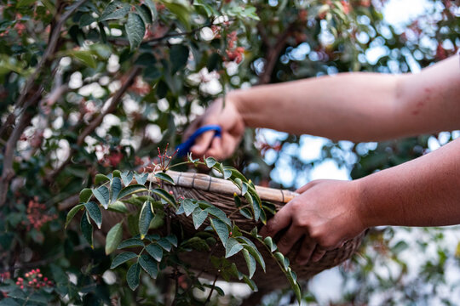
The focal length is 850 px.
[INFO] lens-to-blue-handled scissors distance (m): 1.62
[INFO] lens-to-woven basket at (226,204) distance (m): 1.27
